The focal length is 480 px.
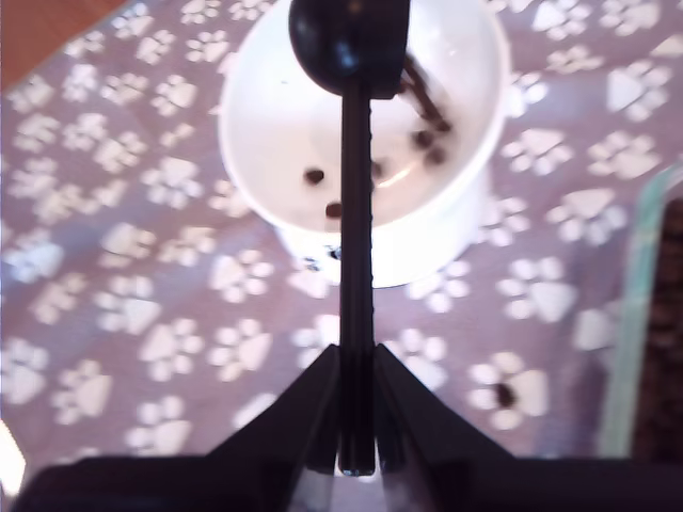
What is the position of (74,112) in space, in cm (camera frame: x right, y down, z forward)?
(-19.8, -10.5, 35.0)

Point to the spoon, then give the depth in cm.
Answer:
(354, 160), 13.5 cm

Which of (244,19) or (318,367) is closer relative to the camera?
(318,367)

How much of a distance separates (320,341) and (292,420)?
0.145 m

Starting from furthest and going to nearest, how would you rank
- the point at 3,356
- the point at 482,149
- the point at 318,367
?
the point at 3,356
the point at 482,149
the point at 318,367

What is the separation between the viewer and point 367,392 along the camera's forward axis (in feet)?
0.371

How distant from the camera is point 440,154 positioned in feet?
0.642

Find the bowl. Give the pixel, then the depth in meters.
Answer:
(268, 140), 0.227 meters

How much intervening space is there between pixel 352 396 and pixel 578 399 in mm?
131

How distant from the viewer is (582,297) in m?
0.219

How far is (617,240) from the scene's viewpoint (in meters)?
0.226

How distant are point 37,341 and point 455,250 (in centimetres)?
23.1

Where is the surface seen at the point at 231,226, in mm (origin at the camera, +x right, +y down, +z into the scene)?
(-67, -18, 276)

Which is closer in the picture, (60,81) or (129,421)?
(129,421)

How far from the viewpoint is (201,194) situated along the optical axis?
291mm

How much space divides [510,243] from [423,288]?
0.048 meters

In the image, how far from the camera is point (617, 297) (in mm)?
215

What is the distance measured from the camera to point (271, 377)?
23.2cm

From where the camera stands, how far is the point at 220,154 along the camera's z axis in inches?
11.91
